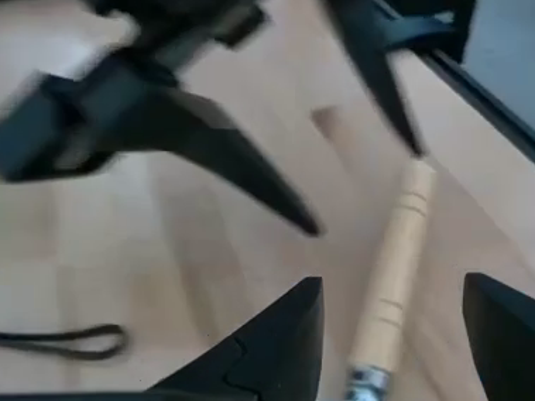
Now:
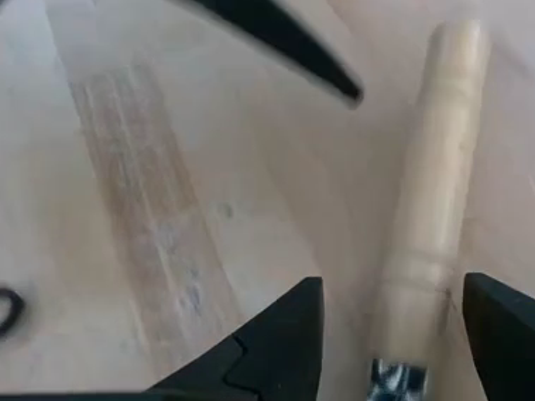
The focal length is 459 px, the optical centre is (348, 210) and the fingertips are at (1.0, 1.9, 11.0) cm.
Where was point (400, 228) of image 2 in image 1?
[371, 289]
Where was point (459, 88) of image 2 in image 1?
[412, 204]
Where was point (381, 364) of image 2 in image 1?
[354, 370]
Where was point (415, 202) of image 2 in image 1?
[380, 273]
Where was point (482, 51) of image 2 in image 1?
[426, 183]
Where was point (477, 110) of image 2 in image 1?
[425, 218]
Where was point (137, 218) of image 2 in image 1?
[200, 284]
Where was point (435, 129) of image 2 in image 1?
[393, 230]
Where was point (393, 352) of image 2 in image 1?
[367, 363]
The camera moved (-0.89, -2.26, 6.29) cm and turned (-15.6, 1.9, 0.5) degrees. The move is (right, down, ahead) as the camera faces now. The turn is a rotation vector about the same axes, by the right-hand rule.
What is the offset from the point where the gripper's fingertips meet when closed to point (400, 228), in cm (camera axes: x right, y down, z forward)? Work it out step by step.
In image 1: (371, 289)
Lens distortion: small
Without the rotation = (371, 289) rotated by (15.6, -1.9, -0.5) degrees = (356, 163)
Shift in y = 163 − 228 = -65 px
Pixels from centre = 163 − 210 = -47 px
Depth = (focal length × move down − pixels from centre × move ahead) / shift = (459 × (-2.26) − (-47) × 6.29) / (-65) = (-1037.34 − (-295.63)) / (-65) = -741.71 / (-65) = 11.4 cm
Right of the camera = (x − centre x) × depth / focal length = (400 − 348) × 11.4 / 459 = 1.3 cm
Down from the camera = (y − centre y) × depth / focal length = (228 − 210) × 11.4 / 459 = 0.4 cm
From the fingertips = (right, down, depth) − fingertips = (1.3, 0.4, 11.4) − (1.0, 1.9, 11.0) = (0.3, -1.5, 0.4) cm
If I closed now, would that point be between the fingertips? maybe
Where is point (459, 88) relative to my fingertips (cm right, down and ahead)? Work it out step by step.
In image 1: (412, 204)
Lens distortion: small
Without the rotation = (412, 204) rotated by (15.6, -1.9, -0.5) degrees = (398, 75)
Shift in x = 398 − 459 = -61 px
Pixels from centre = 398 − 348 = 50 px
Depth = (focal length × move right − pixels from centre × move ahead) / shift = (459 × (-0.89) − 50 × 6.29) / (-61) = (-408.51 − 314.5) / (-61) = -723.01 / (-61) = 11.9 cm
Right of the camera = (x − centre x) × depth / focal length = (459 − 348) × 11.9 / 459 = 2.9 cm
Down from the camera = (y − centre y) × depth / focal length = (88 − 210) × 11.9 / 459 = -3.2 cm
From the fingertips = (right, down, depth) − fingertips = (2.9, -3.2, 11.9) − (1.0, 1.9, 11.0) = (1.9, -5.1, 0.9) cm
If I closed now, would that point be between the fingertips? no
